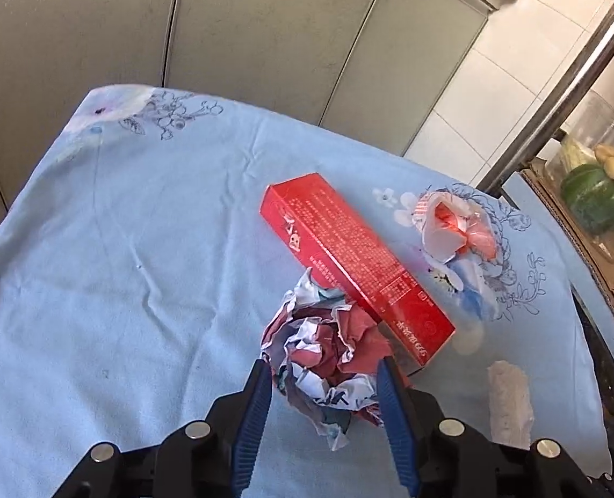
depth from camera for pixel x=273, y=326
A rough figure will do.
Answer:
about 0.13 m
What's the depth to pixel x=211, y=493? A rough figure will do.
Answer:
about 0.06 m
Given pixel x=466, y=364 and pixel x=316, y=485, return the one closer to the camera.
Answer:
pixel x=316, y=485
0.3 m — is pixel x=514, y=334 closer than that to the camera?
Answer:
yes
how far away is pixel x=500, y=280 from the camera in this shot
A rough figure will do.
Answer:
about 0.26 m
